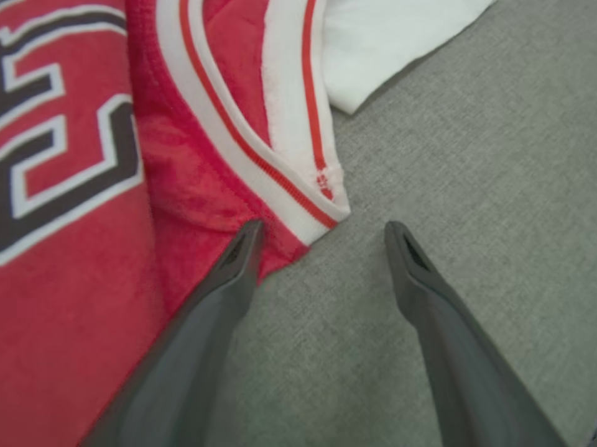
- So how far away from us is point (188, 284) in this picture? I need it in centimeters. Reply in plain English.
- Looks like 9.8 cm.
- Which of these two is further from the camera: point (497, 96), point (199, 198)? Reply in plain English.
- My answer is point (497, 96).
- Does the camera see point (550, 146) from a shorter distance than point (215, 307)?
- no
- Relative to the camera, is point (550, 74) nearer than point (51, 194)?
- no
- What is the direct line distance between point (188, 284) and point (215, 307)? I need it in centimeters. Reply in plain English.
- They're about 2.8 cm apart.
